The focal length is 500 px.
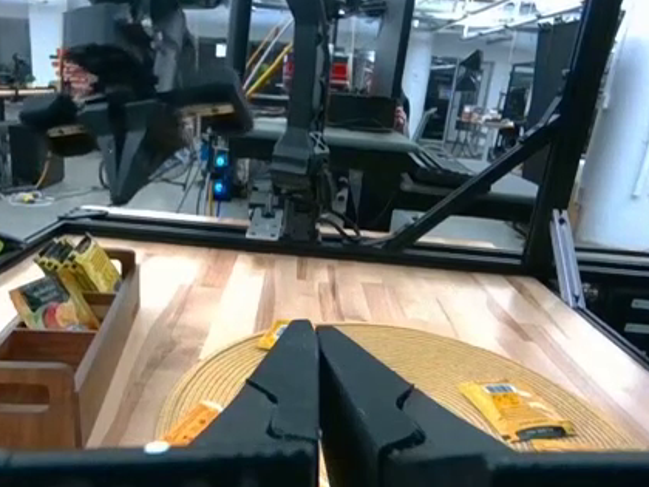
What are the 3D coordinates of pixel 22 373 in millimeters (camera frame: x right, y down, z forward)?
(-182, 78, 282)

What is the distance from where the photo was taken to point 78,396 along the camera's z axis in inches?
11.89

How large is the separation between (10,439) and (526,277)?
27.52 inches

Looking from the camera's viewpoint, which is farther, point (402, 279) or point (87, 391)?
point (402, 279)

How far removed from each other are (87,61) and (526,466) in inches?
15.03

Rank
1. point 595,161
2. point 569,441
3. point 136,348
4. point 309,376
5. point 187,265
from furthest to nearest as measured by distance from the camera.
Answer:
point 595,161, point 187,265, point 136,348, point 569,441, point 309,376

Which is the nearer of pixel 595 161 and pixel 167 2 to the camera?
pixel 167 2

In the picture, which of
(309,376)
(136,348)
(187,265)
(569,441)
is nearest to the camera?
(309,376)

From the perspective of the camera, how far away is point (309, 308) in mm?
597

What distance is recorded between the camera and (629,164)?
11.253ft

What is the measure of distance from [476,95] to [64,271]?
417.2 cm

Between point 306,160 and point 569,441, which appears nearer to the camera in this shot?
point 569,441

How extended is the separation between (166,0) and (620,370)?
56.0cm

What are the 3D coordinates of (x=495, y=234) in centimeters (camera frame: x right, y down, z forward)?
(29.4, -1.5, 90.4)

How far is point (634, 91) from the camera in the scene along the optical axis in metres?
3.366

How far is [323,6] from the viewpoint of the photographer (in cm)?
64.8

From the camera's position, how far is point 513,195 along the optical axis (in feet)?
2.785

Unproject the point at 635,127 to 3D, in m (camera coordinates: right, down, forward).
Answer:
(1.959, -0.732, 3.384)

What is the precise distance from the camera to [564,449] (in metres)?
0.299

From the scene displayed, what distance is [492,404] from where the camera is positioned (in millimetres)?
333

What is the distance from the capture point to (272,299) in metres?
0.607

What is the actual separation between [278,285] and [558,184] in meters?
0.433

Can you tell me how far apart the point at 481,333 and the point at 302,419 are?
562 mm
